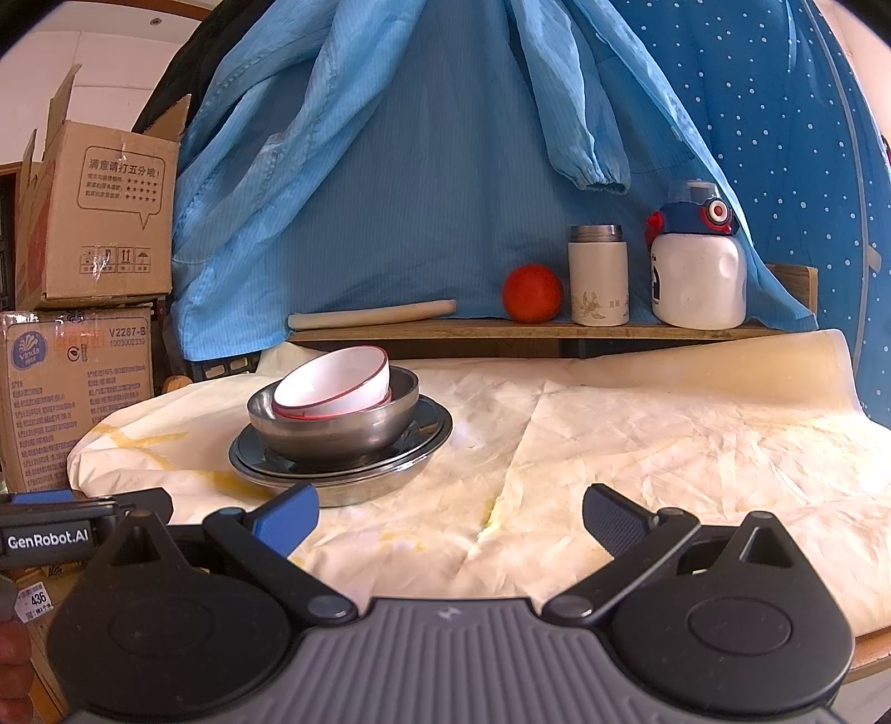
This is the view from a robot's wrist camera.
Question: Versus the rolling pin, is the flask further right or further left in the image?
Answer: Right.

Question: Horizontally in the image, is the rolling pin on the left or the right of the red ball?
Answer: Left.

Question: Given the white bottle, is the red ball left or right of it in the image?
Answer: Left.

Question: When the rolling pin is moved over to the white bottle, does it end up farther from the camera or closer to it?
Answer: Closer.

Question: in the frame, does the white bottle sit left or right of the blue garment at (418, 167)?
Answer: Right.

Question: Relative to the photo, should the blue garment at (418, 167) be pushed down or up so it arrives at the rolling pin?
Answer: Down.

